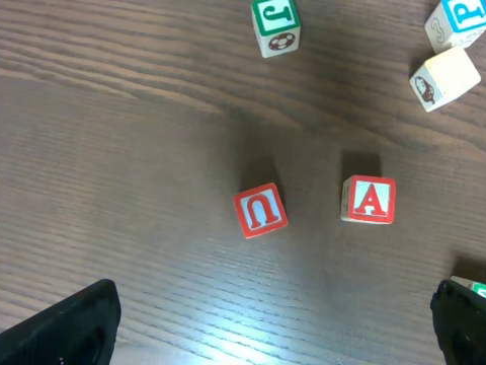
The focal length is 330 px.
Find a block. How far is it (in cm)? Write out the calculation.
Pixel: (257, 202)
Opposite edges: (252, 188), (267, 232)
Apparent size = √((267 - 252)² + (232 - 188)²) = 46 px
Actual size ≈ 3.1 cm
Distance from the camera = focal length × actual size / apparent size = 330 × 3.1 / 46 = 22.2 cm
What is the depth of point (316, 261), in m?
0.24
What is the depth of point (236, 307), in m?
0.24
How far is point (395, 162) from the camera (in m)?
0.25
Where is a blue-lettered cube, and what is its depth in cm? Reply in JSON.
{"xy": [460, 19], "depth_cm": 23.2}
